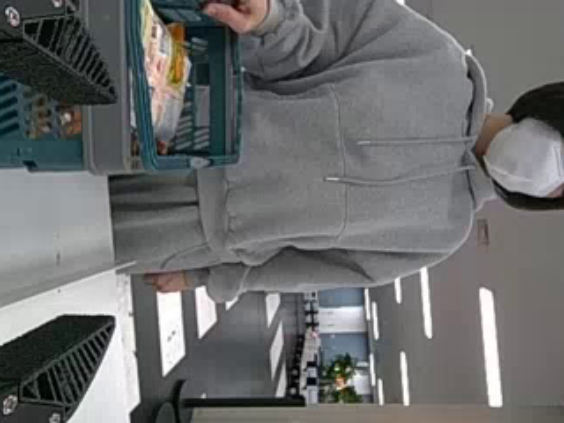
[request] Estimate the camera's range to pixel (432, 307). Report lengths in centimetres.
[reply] 588 centimeters
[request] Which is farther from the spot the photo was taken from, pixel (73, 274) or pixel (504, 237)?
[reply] pixel (504, 237)
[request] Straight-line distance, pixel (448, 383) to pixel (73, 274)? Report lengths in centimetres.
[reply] 593 centimeters
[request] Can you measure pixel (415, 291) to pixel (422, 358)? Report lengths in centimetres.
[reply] 113 centimeters
